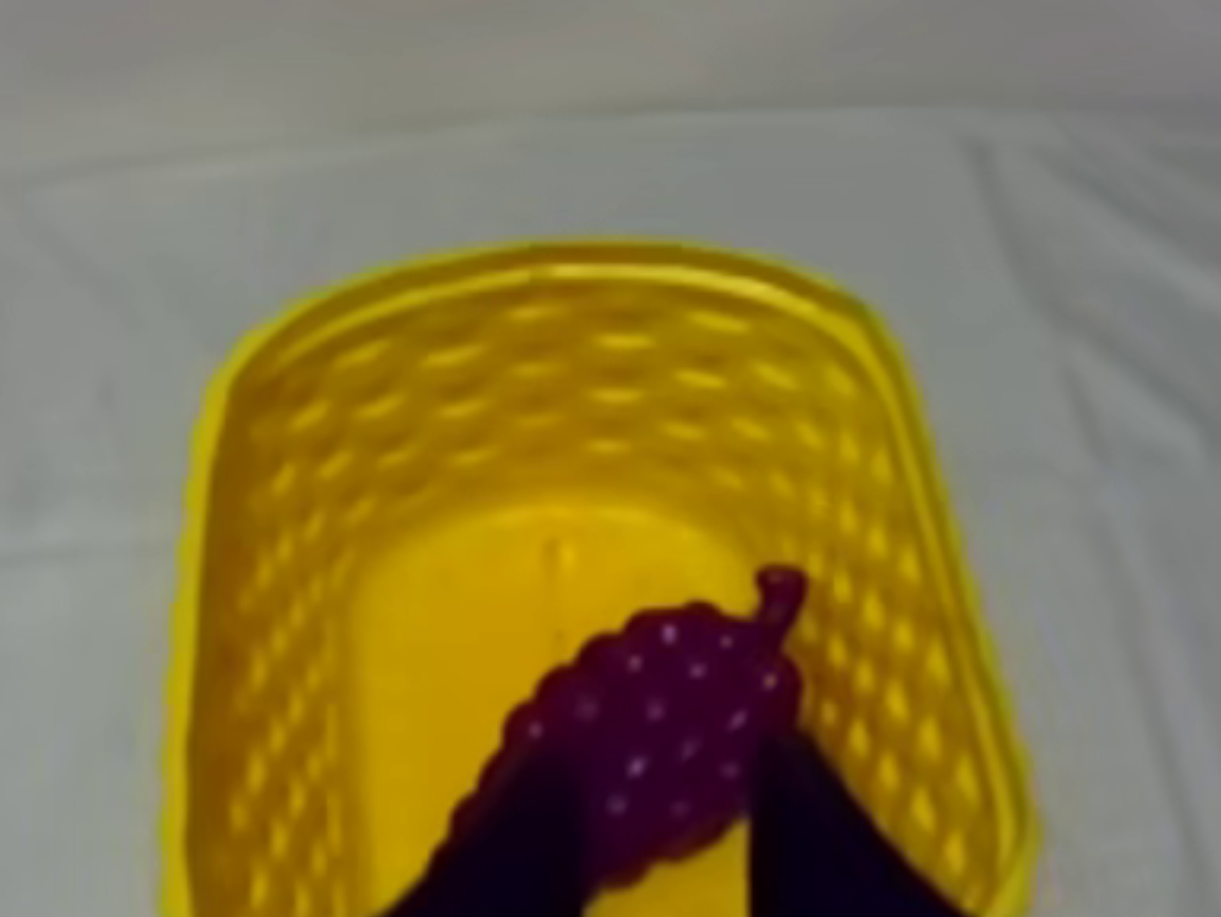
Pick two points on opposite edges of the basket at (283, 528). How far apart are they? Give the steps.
Real span ≈ 18.3 cm
Opposite edges: (170, 642), (969, 568)
Apparent span = √((969 - 170)² + (642 - 568)²) = 802 px
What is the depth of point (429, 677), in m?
0.362
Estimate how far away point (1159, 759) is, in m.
0.367
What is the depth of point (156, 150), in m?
0.484
